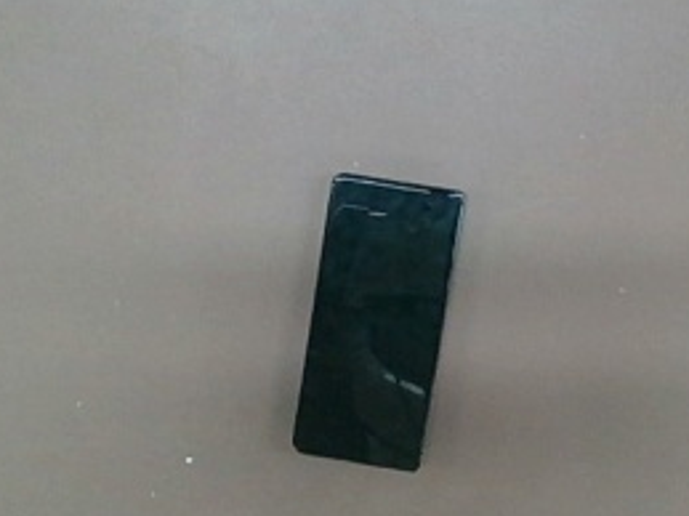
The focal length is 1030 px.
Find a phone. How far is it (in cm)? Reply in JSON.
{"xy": [381, 323], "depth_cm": 55.8}
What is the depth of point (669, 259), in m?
0.56
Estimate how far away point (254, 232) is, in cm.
56.3
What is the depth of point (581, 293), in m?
0.56
